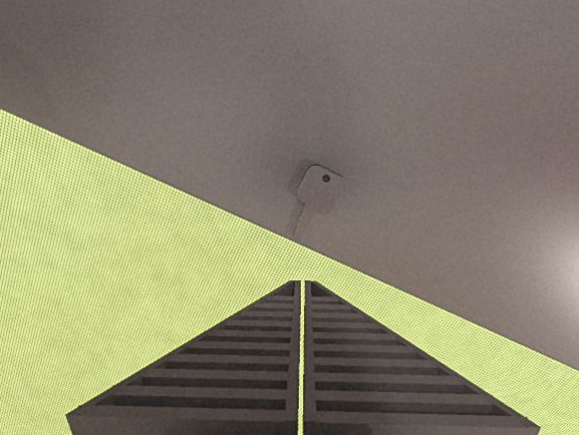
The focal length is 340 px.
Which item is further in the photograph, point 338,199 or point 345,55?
point 338,199

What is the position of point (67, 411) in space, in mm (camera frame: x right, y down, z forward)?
(-800, 698, 1261)

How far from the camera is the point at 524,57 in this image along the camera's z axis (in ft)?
0.470

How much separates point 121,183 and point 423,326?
3.176ft

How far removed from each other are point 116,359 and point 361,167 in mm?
1268

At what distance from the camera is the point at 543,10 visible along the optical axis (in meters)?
0.137

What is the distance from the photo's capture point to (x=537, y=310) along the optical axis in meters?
0.187

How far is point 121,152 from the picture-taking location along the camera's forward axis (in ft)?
0.562

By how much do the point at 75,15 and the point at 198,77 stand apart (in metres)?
0.058

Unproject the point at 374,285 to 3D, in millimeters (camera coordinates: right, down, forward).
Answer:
(248, 200, 991)

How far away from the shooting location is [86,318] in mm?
1105

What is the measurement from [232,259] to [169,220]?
207 millimetres

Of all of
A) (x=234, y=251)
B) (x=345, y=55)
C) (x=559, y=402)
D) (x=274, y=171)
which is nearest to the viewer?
(x=345, y=55)

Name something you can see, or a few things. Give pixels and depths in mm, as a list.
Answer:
- key (317, 195): 169 mm

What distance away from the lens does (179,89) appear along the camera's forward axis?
15.8 centimetres

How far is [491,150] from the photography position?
0.518 ft

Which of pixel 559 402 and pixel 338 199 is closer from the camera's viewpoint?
pixel 338 199

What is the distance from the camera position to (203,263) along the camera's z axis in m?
1.004
